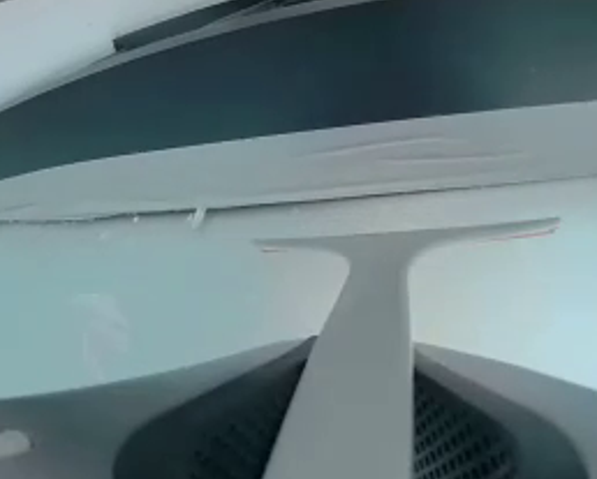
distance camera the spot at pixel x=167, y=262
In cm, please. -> 24.7cm
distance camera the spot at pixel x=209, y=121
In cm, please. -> 21.7cm
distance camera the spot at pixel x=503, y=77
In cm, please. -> 15.1cm
